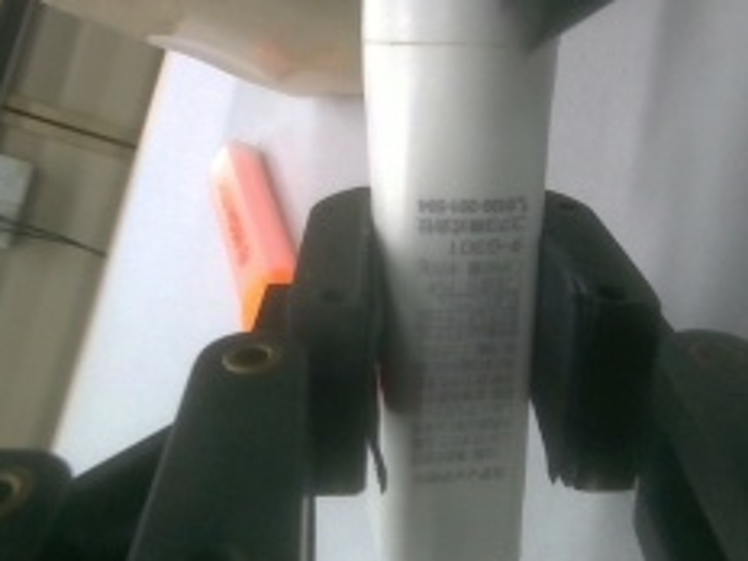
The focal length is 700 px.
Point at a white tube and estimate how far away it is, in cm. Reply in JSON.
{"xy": [456, 82], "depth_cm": 7.9}
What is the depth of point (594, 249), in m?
0.086
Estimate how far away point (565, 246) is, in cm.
8.6
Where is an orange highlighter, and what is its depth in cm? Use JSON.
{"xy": [259, 249], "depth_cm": 23.5}
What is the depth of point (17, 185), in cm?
135.1
